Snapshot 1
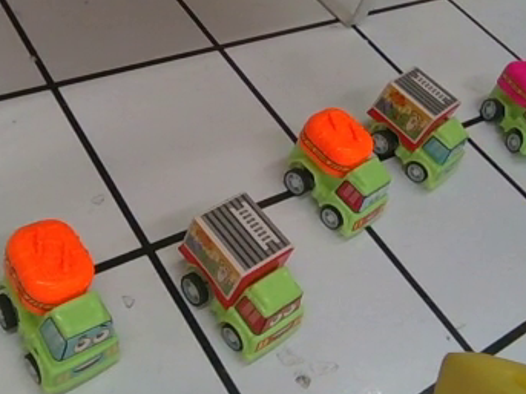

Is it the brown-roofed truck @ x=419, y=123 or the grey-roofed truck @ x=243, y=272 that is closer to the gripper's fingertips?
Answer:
The grey-roofed truck
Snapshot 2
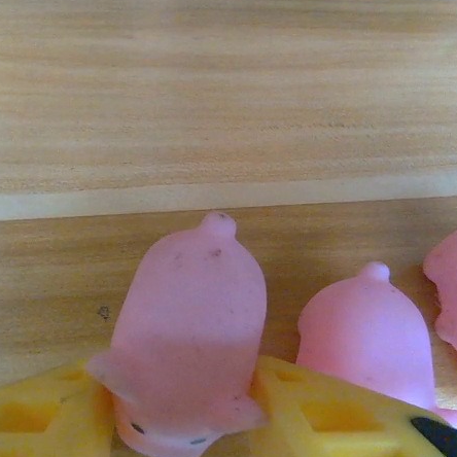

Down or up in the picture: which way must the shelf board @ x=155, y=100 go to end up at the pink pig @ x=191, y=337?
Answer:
Down
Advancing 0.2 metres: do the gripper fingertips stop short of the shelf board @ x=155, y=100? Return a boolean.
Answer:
False
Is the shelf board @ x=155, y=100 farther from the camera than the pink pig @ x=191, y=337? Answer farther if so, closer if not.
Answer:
Farther
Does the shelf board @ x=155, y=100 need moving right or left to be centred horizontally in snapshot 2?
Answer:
Right
